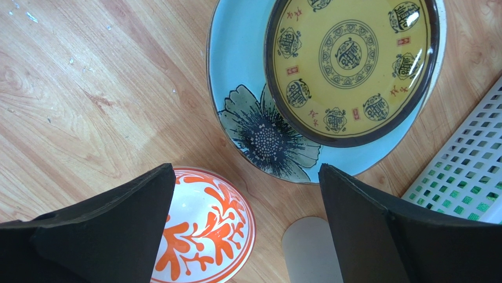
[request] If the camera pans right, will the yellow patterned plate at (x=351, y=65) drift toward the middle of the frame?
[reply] yes
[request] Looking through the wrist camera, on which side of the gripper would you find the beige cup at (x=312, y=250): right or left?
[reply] right
